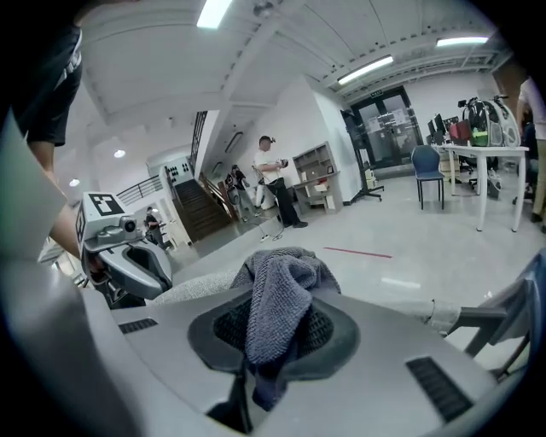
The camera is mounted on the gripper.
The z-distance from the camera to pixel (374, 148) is 3.53 m.
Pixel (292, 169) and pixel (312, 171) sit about 0.60 m from each other.
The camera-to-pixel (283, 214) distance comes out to 2.52 m.
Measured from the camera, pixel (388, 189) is 2.49 m away.
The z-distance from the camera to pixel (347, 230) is 1.64 m.
